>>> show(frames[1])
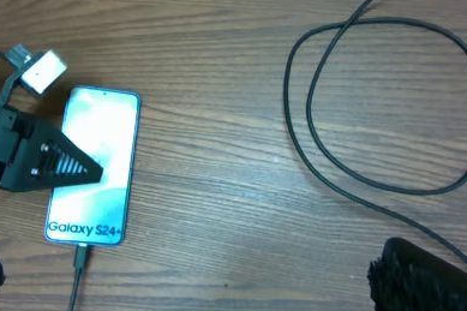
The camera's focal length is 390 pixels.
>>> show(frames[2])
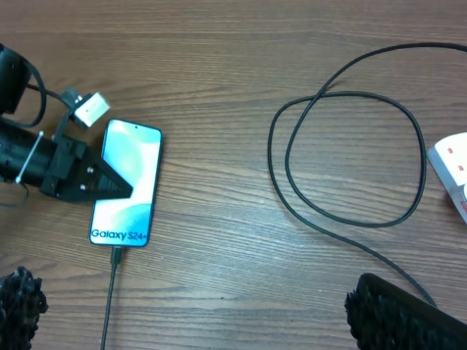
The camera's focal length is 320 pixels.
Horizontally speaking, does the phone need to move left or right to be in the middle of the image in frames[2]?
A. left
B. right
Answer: B.
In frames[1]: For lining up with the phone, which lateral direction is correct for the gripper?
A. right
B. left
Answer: B.
